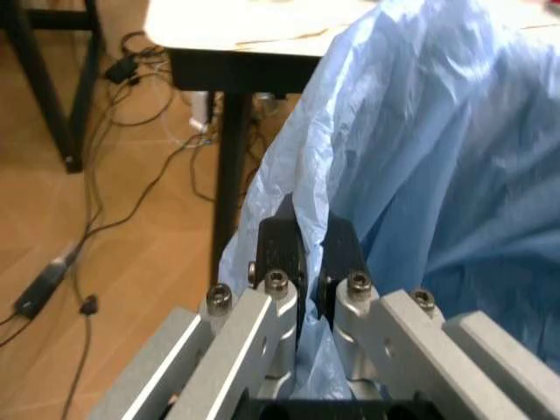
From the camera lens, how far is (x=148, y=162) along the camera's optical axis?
1.189 m

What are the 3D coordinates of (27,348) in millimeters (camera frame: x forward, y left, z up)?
(792, 714, -295)

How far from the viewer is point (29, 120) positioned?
1206 mm

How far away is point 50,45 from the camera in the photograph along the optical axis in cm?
148.1

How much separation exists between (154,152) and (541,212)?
4.184ft

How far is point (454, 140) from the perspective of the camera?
0.156 meters

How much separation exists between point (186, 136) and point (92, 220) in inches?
18.65

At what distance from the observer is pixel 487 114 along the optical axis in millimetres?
156

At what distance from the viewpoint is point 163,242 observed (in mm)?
1017

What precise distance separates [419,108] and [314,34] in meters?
0.191

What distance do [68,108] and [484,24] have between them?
1594mm

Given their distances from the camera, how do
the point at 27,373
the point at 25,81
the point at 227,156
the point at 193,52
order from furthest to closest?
the point at 25,81
the point at 27,373
the point at 227,156
the point at 193,52

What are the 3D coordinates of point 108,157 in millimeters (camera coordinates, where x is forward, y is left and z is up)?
(1168, 710, 162)

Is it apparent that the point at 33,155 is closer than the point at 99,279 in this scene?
No

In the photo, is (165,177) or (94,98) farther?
(94,98)

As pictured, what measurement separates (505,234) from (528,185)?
1.05 inches

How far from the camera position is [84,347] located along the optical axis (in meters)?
0.814

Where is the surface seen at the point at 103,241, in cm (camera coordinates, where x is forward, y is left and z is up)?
(98.5, 61.7, -8.2)

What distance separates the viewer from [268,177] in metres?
0.147

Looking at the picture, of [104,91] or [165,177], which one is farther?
[104,91]

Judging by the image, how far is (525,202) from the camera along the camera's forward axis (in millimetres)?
173

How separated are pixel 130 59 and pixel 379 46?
1679 mm

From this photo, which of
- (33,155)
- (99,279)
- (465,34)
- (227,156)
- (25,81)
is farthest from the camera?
(25,81)
